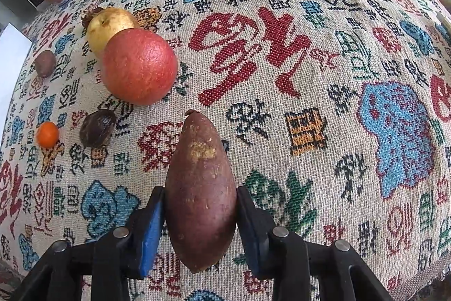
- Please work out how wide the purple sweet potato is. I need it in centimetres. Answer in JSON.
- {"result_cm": 3.5}
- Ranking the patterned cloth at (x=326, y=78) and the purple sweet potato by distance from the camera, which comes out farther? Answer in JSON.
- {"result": "patterned cloth"}
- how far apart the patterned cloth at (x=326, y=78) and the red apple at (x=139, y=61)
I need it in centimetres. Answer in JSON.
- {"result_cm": 15.1}
